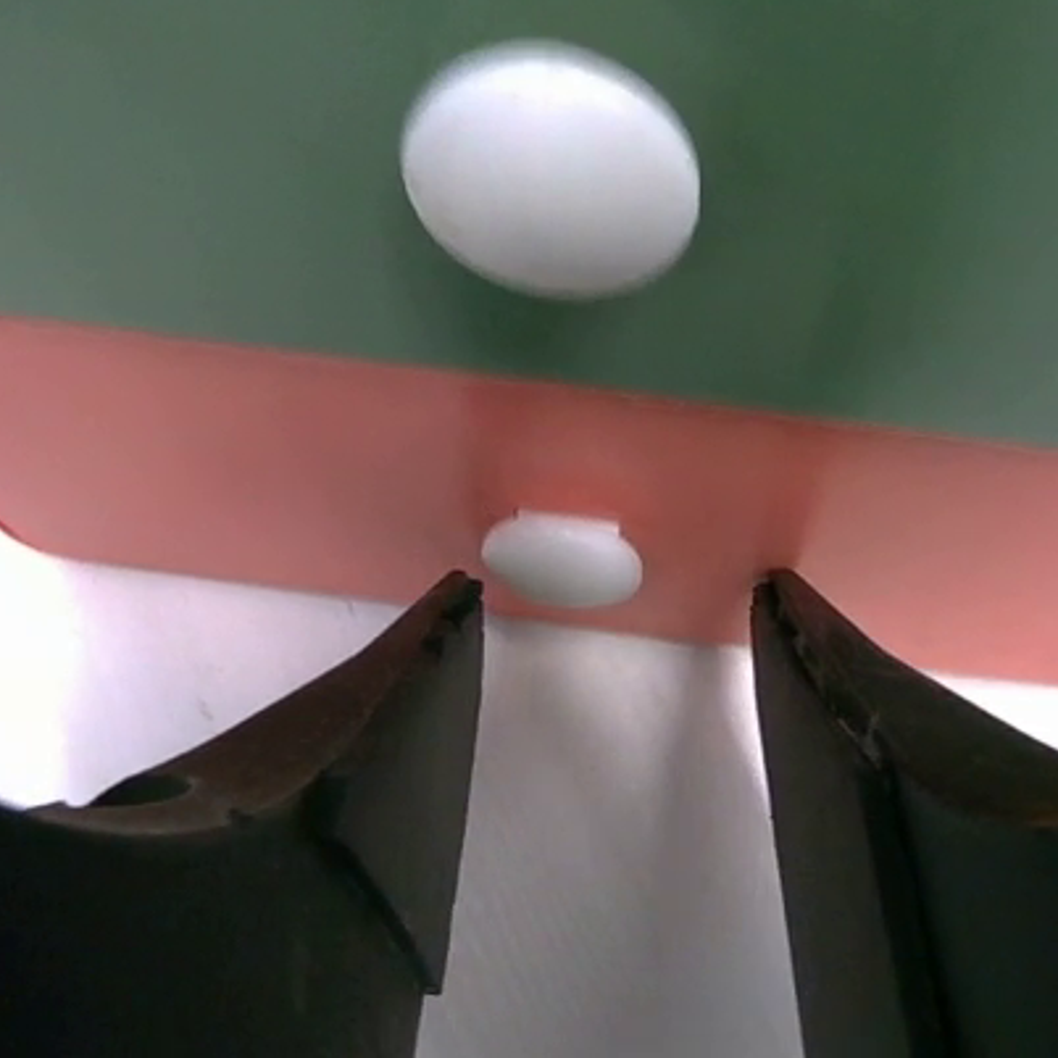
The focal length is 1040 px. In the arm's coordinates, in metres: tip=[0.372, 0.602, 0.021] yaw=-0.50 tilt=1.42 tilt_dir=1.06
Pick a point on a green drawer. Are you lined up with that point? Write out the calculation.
Green drawer: pixel (1038, 111)
Where the gripper would land if lowered vertically: (614, 595)
Gap right in the picture: about 0.022 m
Gap up in the picture: about -0.009 m (measured parallel to the ground, though from here the point appears above the landing spot)
Picture right, in the arm's axes = (cos(yaw), sin(yaw)) = (cos(-0.50), sin(-0.50)) = (0.878, -0.479)
Picture up, in the arm's axes = (-sin(yaw), cos(yaw)) = (0.479, 0.878)
Move = gap right * picture right + gap up * picture up = 0.022 * (0.878, -0.479) + (-0.009) * (0.479, 0.878) = (0.015, -0.018) m
New position = tip + move = (0.372, 0.602) + (0.015, -0.018) = (0.387, 0.584) m
Length of the move = sqrt(0.015^2 + (-0.018)^2) = 0.023 m
Lined up (within 0.02 m)? 0.023 >= 0.02, so no
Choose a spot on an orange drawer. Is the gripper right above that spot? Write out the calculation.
Orange drawer: pixel (169, 467)
Where the gripper would land if lowered vertically: (614, 595)
Gap right in the picture: about -0.058 m
Gap up in the picture: about 0.006 m
Picture right, in the arm's axes = (cos(yaw), sin(yaw)) = (cos(-0.50), sin(-0.50)) = (0.878, -0.479)
Picture up, in the arm's axes = (-sin(yaw), cos(yaw)) = (0.479, 0.878)
Move = gap right * picture right + gap up * picture up = -0.058 * (0.878, -0.479) + 0.006 * (0.479, 0.878) = (-0.048, 0.033) m
New position = tip + move = (0.372, 0.602) + (-0.048, 0.033) = (0.324, 0.635) m
Length of the move = sqrt((-0.048)^2 + 0.033^2) = 0.058 m
Lined up (within 0.02 m)? 0.058 >= 0.02, so no
